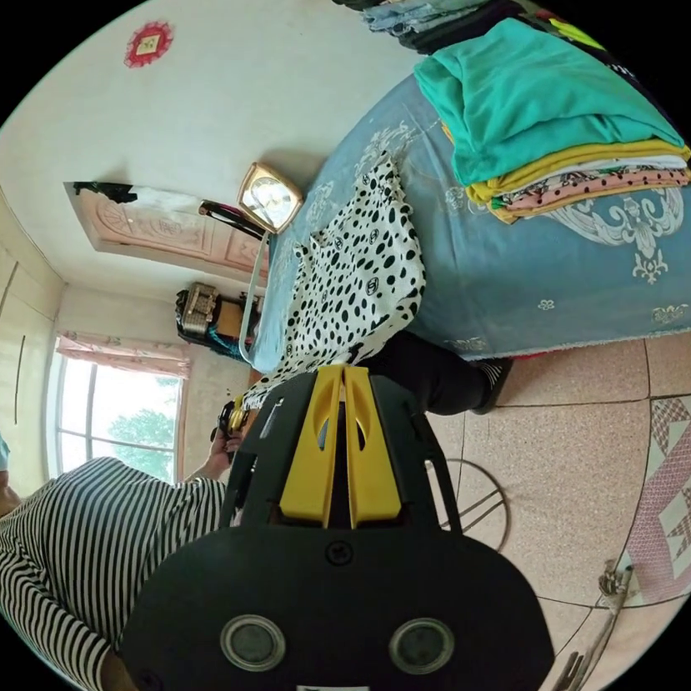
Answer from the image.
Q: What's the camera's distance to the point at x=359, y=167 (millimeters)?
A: Looks like 755mm.
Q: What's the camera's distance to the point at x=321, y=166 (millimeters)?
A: Looks like 1162mm.
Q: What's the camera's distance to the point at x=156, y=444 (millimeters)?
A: Looks like 2734mm.
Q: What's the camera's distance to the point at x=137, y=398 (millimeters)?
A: Looks like 2667mm.
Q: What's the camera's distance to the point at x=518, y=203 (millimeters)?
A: Looks like 223mm.
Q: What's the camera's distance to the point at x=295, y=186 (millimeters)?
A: Looks like 1233mm.
